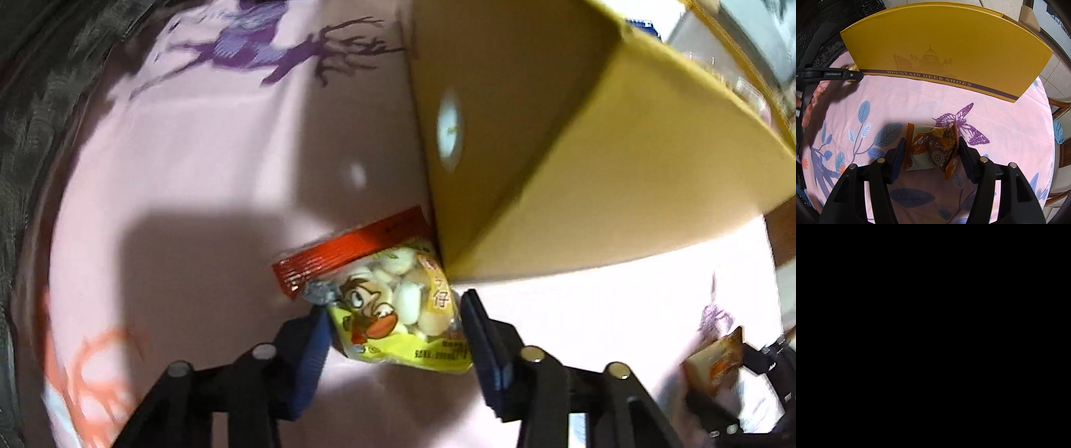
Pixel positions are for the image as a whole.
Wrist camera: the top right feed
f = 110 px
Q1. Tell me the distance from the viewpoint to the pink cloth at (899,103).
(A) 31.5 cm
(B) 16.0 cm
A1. B

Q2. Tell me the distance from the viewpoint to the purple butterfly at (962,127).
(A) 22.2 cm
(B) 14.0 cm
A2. B

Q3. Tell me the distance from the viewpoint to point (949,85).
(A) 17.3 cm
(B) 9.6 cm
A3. A

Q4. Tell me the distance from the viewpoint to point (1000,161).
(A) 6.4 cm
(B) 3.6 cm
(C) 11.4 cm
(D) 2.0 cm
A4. C

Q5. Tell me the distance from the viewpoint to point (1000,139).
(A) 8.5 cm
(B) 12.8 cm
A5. B

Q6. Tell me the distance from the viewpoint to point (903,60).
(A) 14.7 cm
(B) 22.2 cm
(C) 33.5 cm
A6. A

